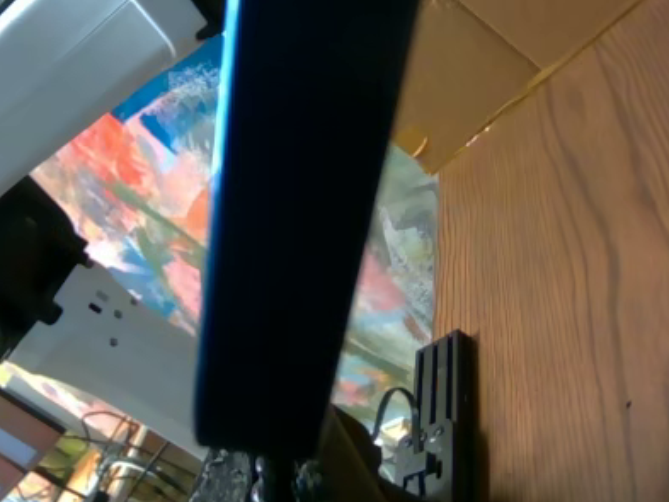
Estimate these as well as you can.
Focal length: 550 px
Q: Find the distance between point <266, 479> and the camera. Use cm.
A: Depth: 6.8 cm.
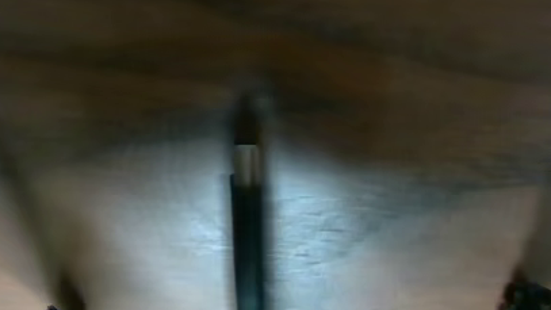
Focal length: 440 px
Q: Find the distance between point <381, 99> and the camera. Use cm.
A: Depth: 6.8 cm.
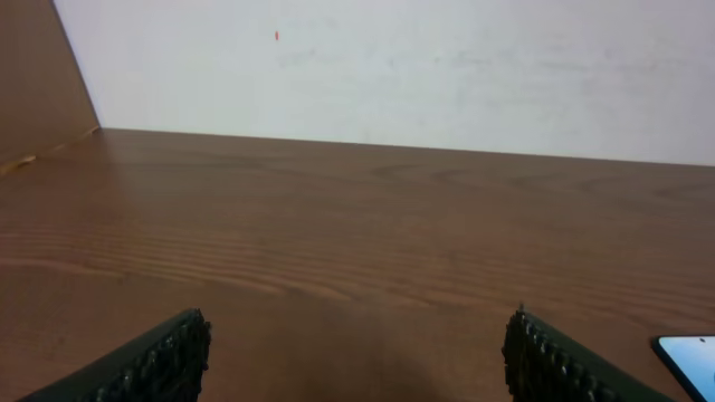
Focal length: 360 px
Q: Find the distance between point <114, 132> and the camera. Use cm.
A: Depth: 64.2 cm.
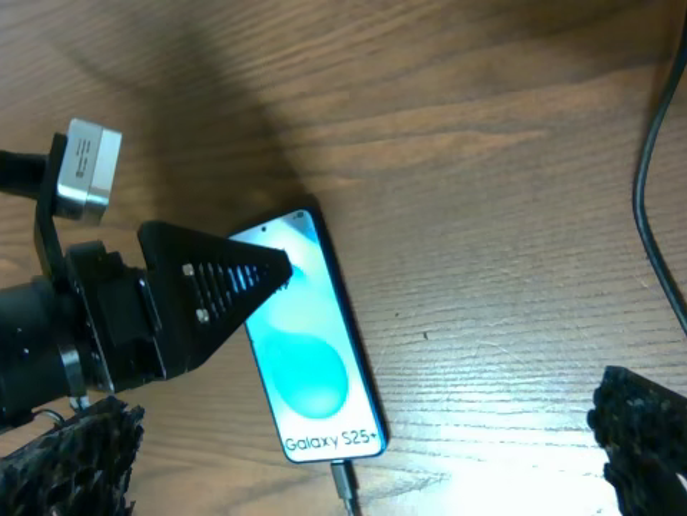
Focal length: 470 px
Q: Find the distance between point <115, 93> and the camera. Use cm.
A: Depth: 35.1 cm.
